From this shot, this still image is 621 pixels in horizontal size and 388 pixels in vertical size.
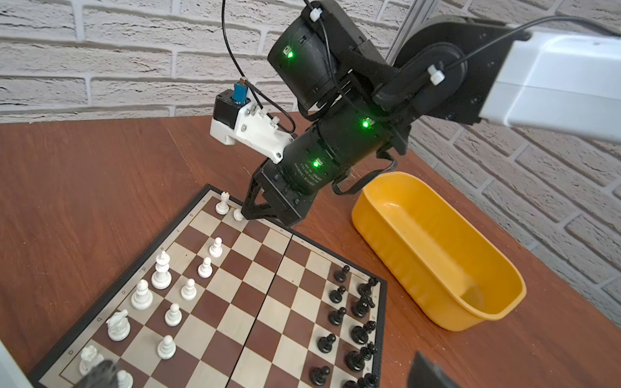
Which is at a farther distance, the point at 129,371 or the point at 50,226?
the point at 50,226

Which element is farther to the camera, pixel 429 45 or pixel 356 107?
pixel 356 107

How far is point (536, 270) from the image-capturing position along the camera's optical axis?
652 mm

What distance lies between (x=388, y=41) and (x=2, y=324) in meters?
0.91

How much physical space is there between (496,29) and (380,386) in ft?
1.07

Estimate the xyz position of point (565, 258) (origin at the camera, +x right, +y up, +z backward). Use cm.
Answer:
(51.7, -12.7, -70.2)

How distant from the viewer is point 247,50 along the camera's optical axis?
0.57 meters

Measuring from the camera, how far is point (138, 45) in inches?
17.09

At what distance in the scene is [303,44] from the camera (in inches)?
9.85

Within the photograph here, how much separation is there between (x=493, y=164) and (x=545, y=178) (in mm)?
94

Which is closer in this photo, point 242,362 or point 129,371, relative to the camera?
point 129,371

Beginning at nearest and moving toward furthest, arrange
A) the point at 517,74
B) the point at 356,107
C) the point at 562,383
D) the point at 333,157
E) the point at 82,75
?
the point at 517,74
the point at 356,107
the point at 333,157
the point at 82,75
the point at 562,383

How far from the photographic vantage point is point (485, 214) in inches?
29.14

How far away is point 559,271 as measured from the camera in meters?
0.71

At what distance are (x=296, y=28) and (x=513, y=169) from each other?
0.67 m

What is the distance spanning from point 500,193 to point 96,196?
821mm

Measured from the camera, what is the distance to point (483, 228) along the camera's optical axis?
2.273ft

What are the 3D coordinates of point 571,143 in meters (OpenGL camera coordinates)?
(0.493, 0.090, -0.665)

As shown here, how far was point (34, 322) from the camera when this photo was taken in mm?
232

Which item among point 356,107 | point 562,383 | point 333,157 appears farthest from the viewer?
point 562,383

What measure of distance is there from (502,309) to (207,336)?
1.265 ft

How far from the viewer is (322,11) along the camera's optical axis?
24.3 cm

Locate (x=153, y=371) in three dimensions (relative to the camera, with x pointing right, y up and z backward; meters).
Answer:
(-0.140, -0.147, -0.237)
